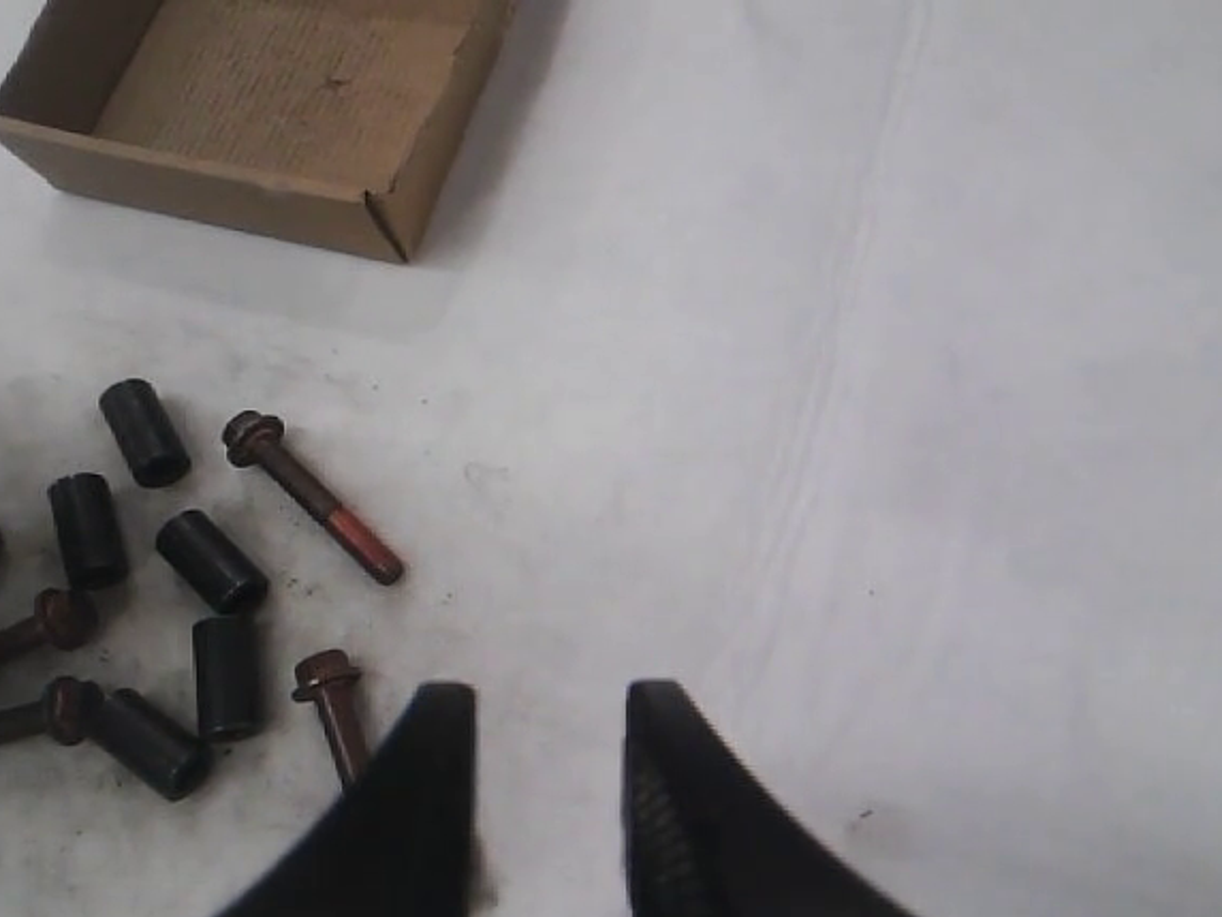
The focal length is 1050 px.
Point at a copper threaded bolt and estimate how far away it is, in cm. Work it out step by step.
Location: (325, 678)
Edge pixels: (323, 653), (335, 766)
Size in pixels = √((335 − 323)² + (766 − 653)²) = 114 px
Real size ≈ 3.2 cm
Distance = focal length × real size ÷ size in pixels = 1050 × 3.2 ÷ 114 = 29.5 cm
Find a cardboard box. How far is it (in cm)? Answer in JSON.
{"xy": [287, 118], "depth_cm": 39.3}
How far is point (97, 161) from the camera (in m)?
0.364
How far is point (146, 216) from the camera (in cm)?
39.1
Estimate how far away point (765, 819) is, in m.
0.087
